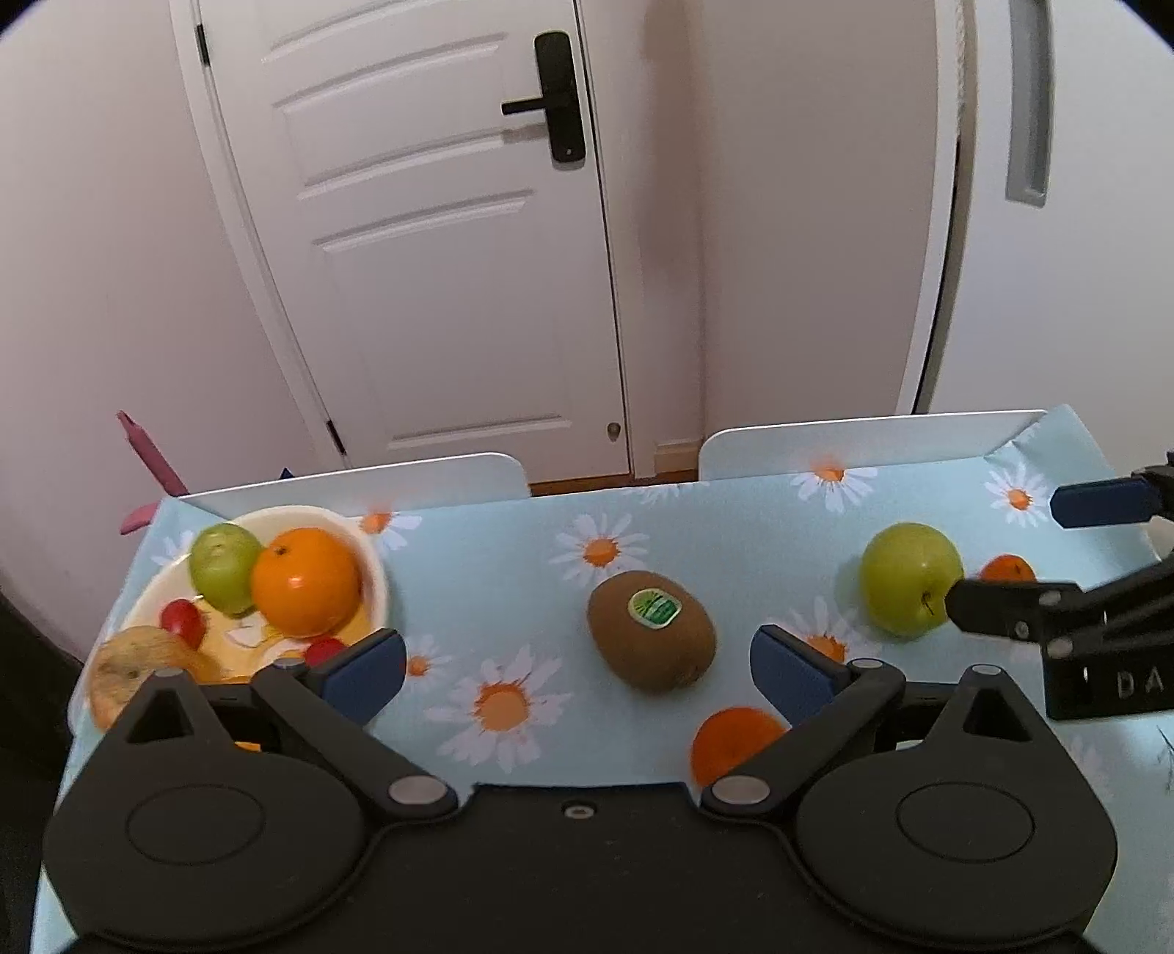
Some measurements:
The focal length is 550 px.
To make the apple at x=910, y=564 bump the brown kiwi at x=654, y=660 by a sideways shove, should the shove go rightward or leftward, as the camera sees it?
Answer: leftward
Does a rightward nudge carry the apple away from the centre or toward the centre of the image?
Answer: away from the centre
